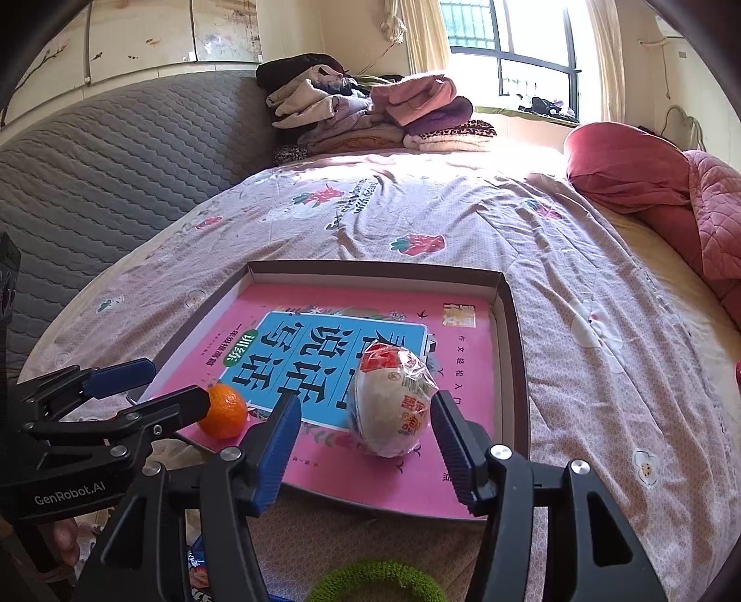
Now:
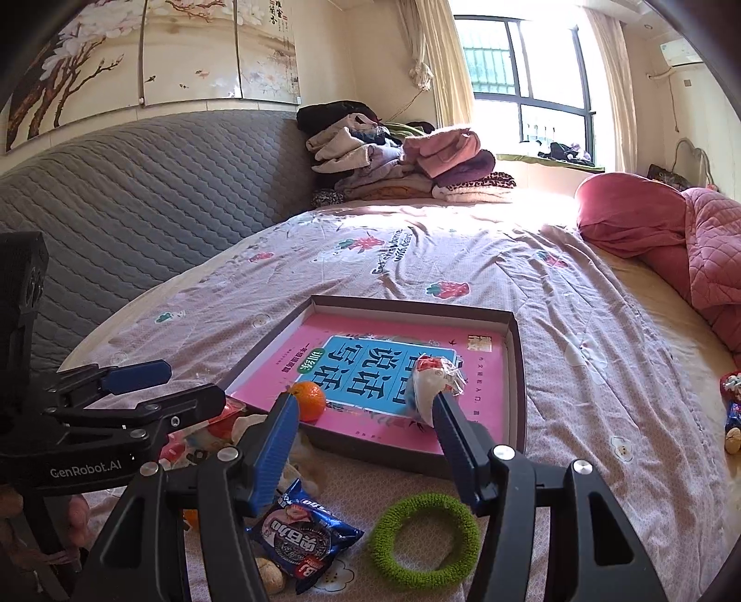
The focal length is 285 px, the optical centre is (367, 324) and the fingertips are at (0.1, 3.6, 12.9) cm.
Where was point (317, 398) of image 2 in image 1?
[233, 410]
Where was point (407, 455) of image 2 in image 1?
[353, 493]
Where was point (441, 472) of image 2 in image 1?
[402, 516]
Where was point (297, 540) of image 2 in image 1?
out of view
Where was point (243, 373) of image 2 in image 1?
[164, 369]
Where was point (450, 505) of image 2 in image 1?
[409, 582]
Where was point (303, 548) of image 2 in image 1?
out of view
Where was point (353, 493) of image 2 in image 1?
[281, 546]
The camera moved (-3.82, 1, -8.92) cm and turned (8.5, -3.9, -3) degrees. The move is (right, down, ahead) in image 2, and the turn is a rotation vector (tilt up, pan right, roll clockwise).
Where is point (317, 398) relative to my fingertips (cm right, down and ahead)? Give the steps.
In image 1: (233, 410)
Lens distortion: too large to triangulate
Depth ≈ 25.6 cm
Right of the camera ≈ -4.6 cm
Down from the camera ≈ 7.0 cm
Offset = (right, down, depth) - fingertips = (-4.6, 7.0, 25.6) - (0.1, 3.6, 12.9) = (-4.7, 3.4, 12.7) cm
If I closed now, would that point be between the fingertips? no
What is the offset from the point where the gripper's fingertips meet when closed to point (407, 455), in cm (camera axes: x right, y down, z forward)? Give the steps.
In image 1: (353, 493)
Lens distortion: too large to triangulate
Depth ≈ 19.8 cm
Right of the camera ≈ 3.0 cm
Down from the camera ≈ 10.0 cm
Offset = (right, down, depth) - fingertips = (3.0, 10.0, 19.8) - (0.1, 3.6, 12.9) = (2.9, 6.4, 6.9) cm
If I closed now, would that point be between the fingertips? no
